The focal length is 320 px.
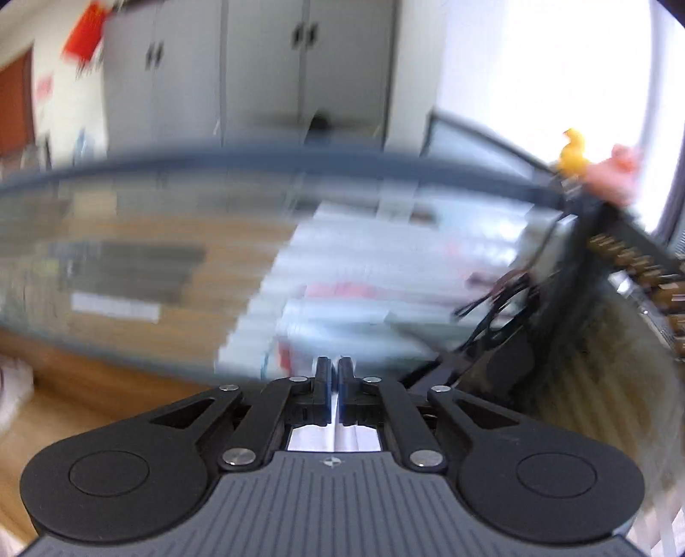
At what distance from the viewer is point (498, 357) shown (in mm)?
226

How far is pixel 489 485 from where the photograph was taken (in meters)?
0.044

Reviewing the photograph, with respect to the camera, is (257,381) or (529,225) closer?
(529,225)

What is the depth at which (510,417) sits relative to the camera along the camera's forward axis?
67 millimetres

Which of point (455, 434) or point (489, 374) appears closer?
point (455, 434)

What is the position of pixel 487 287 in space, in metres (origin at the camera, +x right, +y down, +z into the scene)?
(0.110, 0.001, 0.205)

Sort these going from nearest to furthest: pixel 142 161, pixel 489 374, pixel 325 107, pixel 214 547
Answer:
pixel 214 547, pixel 142 161, pixel 489 374, pixel 325 107

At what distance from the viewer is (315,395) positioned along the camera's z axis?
0.096 meters

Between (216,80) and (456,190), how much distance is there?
4.653 ft

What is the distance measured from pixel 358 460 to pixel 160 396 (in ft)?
1.052

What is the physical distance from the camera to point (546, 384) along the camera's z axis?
23.2 cm

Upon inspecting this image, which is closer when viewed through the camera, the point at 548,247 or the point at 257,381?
the point at 548,247

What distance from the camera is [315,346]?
24.6 cm

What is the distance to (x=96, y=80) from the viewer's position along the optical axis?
1154 millimetres

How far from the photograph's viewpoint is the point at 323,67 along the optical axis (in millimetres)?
1043

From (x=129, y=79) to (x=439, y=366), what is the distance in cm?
185.0

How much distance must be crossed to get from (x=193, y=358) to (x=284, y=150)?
210mm

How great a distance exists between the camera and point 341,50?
3.238 ft

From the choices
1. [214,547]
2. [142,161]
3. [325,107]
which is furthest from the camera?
[325,107]

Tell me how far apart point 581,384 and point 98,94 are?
2183 millimetres

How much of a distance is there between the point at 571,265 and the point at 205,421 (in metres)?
0.231

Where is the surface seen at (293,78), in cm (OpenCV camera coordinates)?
(-15.2, -83.9, 109.2)

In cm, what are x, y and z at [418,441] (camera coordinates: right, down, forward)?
(1.9, 3.3, 6.1)
